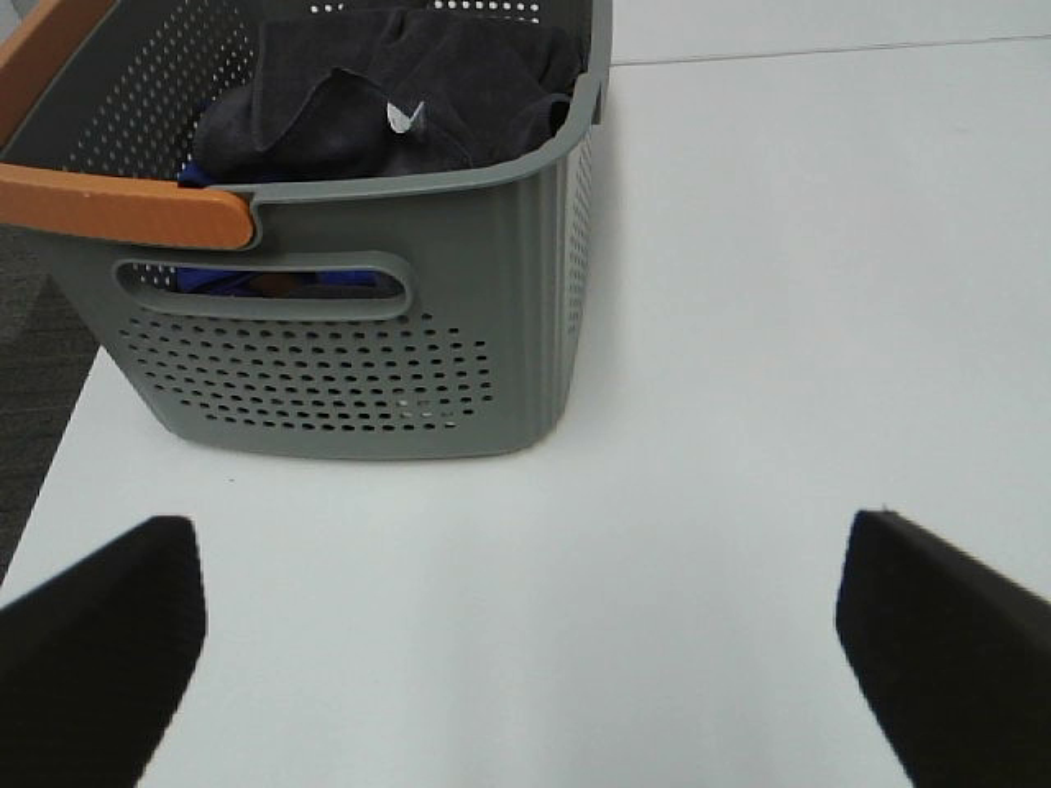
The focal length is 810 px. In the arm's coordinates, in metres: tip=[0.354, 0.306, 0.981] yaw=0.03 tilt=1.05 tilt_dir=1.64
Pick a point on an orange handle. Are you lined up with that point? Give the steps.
Orange handle: at (123, 207)
Spot straight below the gripper: below the picture
Error right in the picture ~ -0.147 m
Error up in the picture ~ 0.176 m
Picture right, in the arm's axes = (cos(yaw), sin(yaw)) = (cos(0.03), sin(0.03)) = (1.000, 0.030)
Picture up, in the arm's axes = (-sin(yaw), cos(yaw)) = (-0.030, 1.000)
Move = error right * picture right + error up * picture up = -0.147 * (1.000, 0.030) + 0.176 * (-0.030, 1.000) = (-0.152, 0.172) m
Target = tip + move = (0.354, 0.306) + (-0.152, 0.172) = (0.202, 0.478) m
Distance to move = sqrt((-0.152)**2 + 0.172**2) = 0.230 m
Lined up (within 0.02 m)? 0.230 >= 0.02, so no
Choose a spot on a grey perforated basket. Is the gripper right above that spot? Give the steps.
Grey perforated basket: at (477, 279)
Spot straight below the gripper: below the picture
Error right in the picture ~ -0.023 m
Error up in the picture ~ 0.178 m
Picture right, in the arm's axes = (cos(yaw), sin(yaw)) = (cos(0.03), sin(0.03)) = (1.000, 0.030)
Picture up, in the arm's axes = (-sin(yaw), cos(yaw)) = (-0.030, 1.000)
Move = error right * picture right + error up * picture up = -0.023 * (1.000, 0.030) + 0.178 * (-0.030, 1.000) = (-0.028, 0.177) m
Target = tip + move = (0.354, 0.306) + (-0.028, 0.177) = (0.326, 0.483) m
Distance to move = sqrt((-0.028)**2 + 0.177**2) = 0.179 m
Lined up (within 0.02 m)? 0.179 >= 0.02, so no
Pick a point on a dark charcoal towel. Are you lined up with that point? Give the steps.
Dark charcoal towel: at (394, 91)
Spot straight below the gripper: below the picture
Error right in the picture ~ -0.082 m
Error up in the picture ~ 0.375 m
Picture right, in the arm's axes = (cos(yaw), sin(yaw)) = (cos(0.03), sin(0.03)) = (1.000, 0.030)
Picture up, in the arm's axes = (-sin(yaw), cos(yaw)) = (-0.030, 1.000)
Move = error right * picture right + error up * picture up = -0.082 * (1.000, 0.030) + 0.375 * (-0.030, 1.000) = (-0.093, 0.373) m
Target = tip + move = (0.354, 0.306) + (-0.093, 0.373) = (0.261, 0.679) m
Distance to move = sqrt((-0.093)**2 + 0.373**2) = 0.384 m
Lined up (within 0.02 m)? 0.384 >= 0.02, so no
